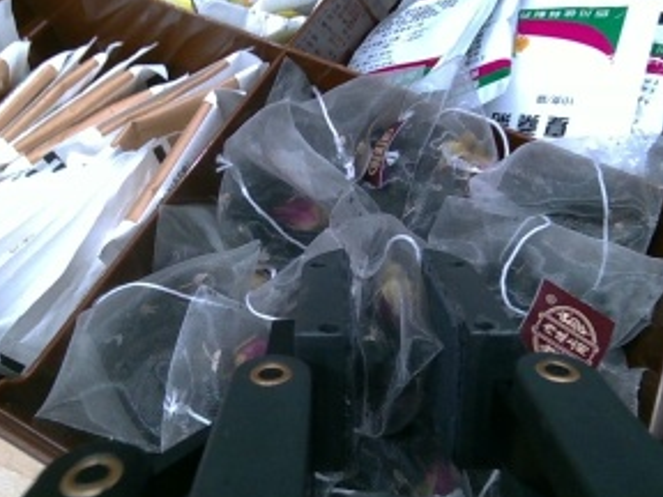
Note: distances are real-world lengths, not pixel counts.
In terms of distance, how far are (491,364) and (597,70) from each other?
13.4cm

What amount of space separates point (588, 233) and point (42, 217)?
5.58 inches

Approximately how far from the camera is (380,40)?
0.197 metres

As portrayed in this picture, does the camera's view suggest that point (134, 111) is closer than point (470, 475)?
No

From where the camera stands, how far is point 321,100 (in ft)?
0.463

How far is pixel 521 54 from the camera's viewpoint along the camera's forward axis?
173 millimetres

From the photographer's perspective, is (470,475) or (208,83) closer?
(470,475)

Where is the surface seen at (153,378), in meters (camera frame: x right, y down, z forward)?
(-0.041, 0.030, 0.114)

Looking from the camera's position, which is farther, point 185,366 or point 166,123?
point 166,123

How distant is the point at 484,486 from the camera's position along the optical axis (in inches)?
3.32

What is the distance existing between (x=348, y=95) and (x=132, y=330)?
85 millimetres

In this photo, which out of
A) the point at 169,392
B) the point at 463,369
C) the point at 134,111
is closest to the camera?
the point at 463,369

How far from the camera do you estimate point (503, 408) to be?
7.3cm

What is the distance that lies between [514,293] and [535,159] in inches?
1.51

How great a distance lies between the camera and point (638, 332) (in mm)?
118

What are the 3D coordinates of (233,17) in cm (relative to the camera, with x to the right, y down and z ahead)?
(-3.3, -7.9, 17.1)

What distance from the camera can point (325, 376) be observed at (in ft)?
0.237

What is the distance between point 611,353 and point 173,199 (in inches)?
4.57

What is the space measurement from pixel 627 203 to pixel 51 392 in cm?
14.8

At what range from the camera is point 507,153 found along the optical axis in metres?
0.140

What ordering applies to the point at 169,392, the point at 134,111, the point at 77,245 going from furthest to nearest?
1. the point at 134,111
2. the point at 77,245
3. the point at 169,392

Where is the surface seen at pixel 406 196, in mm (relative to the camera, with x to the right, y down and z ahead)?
(20, -14, 135)

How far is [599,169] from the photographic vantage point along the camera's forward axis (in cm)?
12.8
